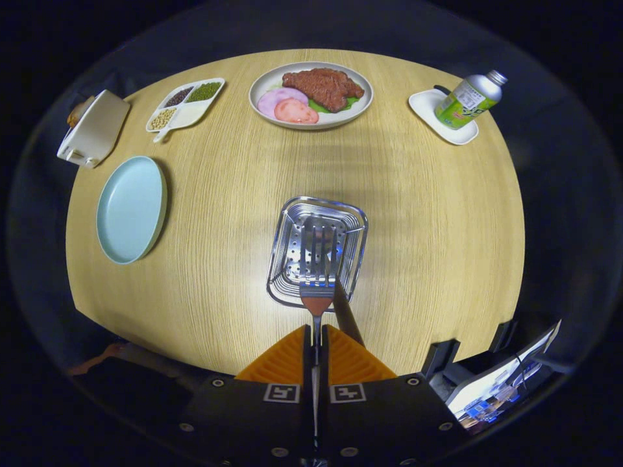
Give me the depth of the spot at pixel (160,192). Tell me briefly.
I'd estimate 9.8 in.
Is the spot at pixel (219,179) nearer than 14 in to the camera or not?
yes
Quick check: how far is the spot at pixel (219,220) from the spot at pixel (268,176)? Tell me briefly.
3.8 in or so.
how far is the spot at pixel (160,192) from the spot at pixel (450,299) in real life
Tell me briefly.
My estimate is 18.0 in.
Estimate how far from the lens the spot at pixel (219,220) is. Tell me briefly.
Roughly 10.7 in.
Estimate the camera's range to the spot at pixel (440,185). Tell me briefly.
It's roughly 10.3 in from the lens.
